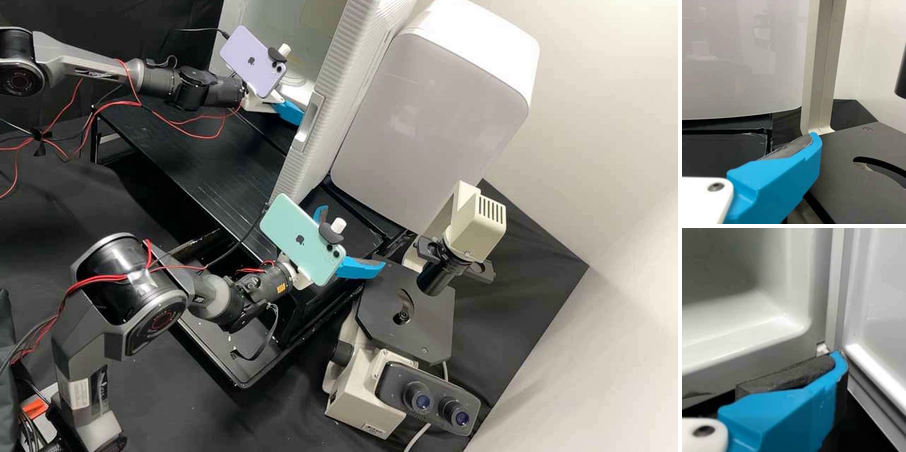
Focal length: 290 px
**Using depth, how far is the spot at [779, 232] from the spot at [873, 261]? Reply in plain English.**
Approximately 112 millimeters.

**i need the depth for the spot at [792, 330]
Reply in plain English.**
The spot at [792, 330] sits about 265 millimeters away.

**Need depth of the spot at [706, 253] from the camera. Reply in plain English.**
About 438 millimeters.

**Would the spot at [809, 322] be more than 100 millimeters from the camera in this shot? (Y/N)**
Y

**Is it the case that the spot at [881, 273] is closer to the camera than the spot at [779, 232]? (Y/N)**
Y

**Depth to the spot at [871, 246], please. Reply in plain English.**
181 millimeters or so.

